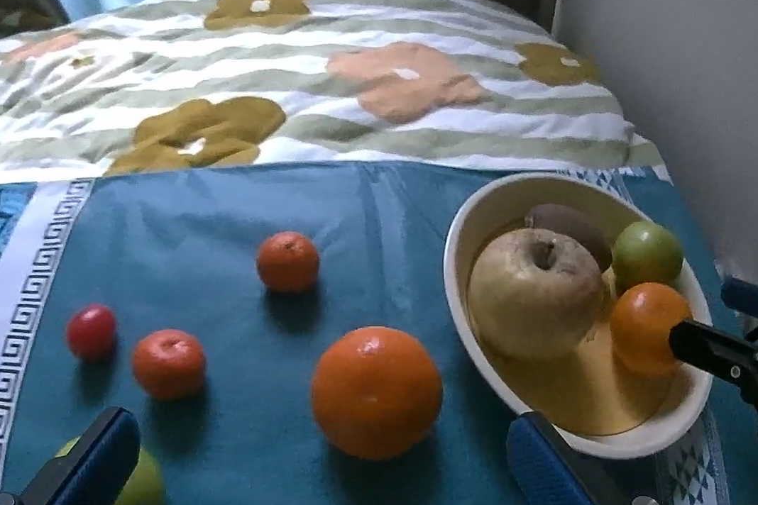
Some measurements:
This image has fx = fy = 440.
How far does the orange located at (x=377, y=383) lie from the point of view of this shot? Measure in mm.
It's 178 millimeters away.

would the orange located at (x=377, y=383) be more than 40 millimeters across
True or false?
True.

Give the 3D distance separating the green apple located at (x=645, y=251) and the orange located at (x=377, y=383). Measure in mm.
The distance is about 199 millimeters.

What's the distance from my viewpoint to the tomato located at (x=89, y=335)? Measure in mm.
The tomato located at (x=89, y=335) sits about 219 millimeters away.

